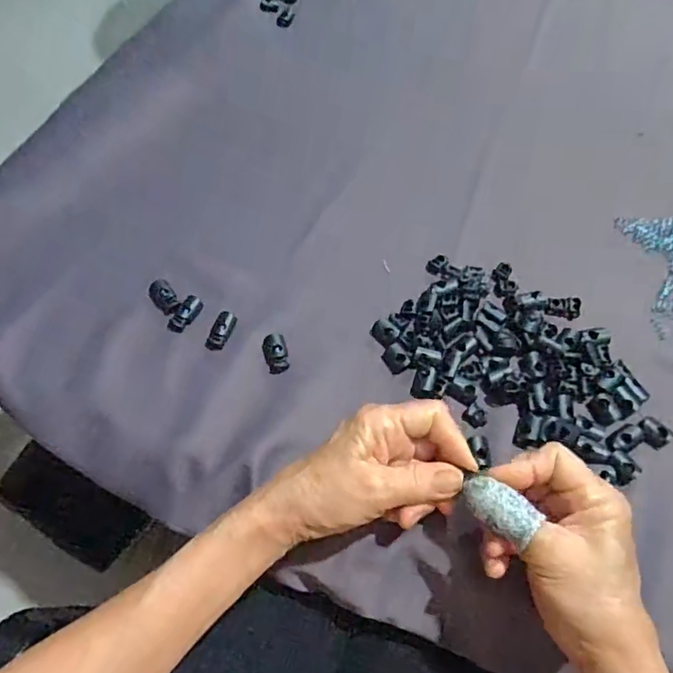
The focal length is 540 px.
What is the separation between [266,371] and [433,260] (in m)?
0.16

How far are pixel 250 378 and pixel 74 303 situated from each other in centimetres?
15.4

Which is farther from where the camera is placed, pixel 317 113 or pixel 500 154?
pixel 317 113

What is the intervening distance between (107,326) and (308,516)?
0.749 feet

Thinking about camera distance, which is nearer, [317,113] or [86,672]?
[86,672]

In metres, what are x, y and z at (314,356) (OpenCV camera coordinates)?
(-0.016, 0.015, 0.397)

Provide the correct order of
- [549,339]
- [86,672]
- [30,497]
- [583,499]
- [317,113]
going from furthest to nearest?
[30,497], [317,113], [549,339], [583,499], [86,672]

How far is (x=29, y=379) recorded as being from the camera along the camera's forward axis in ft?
1.32

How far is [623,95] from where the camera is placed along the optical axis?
21.44 inches

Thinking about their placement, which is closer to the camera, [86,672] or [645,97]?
[86,672]

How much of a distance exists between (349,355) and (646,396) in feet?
0.68

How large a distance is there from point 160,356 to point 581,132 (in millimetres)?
438

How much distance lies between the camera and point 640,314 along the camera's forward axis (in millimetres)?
413

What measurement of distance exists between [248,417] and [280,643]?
0.17 m

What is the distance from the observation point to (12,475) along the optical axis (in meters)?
0.69

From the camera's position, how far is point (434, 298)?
41.2 cm

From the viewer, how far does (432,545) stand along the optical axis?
0.33 metres

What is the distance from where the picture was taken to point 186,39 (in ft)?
1.84

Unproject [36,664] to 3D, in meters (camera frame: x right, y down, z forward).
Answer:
(-0.143, 0.156, 0.257)

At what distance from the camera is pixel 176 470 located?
0.37m

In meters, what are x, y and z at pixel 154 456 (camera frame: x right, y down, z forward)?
(-0.125, 0.083, 0.373)

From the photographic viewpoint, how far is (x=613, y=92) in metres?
0.55

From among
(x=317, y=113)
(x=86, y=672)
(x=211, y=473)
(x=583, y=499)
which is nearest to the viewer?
(x=86, y=672)
